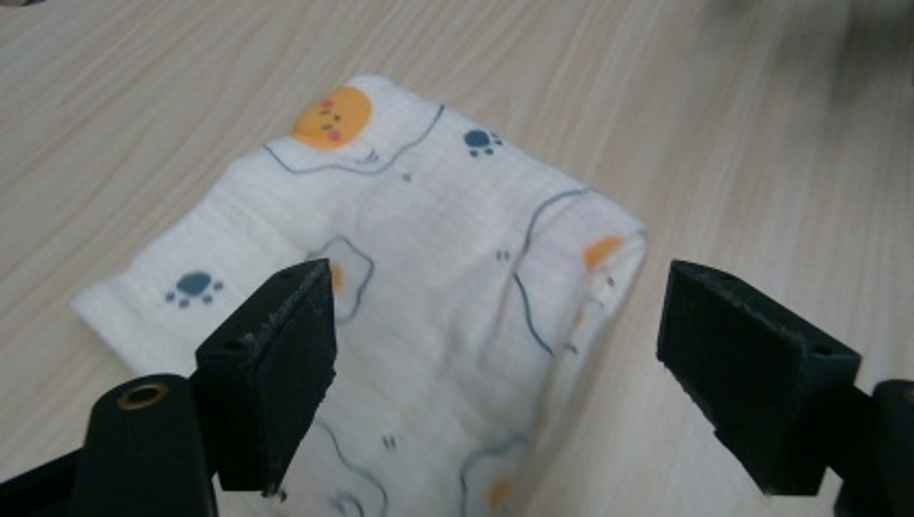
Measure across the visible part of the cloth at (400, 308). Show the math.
Physical size ≈ 15.9 cm
Opposite edges: (240, 159), (546, 444)
Size in pixels = sqrt((546 - 240)^2 + (444 - 159)^2) = 418 px
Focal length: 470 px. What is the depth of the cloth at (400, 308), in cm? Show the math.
Depth = focal length * physical size / size in pixels = 470 * 15.9 / 418 = 17.9 cm
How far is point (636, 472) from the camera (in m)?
0.14
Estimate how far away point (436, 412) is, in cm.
15.1
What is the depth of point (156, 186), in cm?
19.7
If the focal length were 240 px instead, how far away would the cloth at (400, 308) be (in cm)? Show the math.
Depth = focal length * physical size / size in pixels = 240 * 15.9 / 418 = 9.1 cm
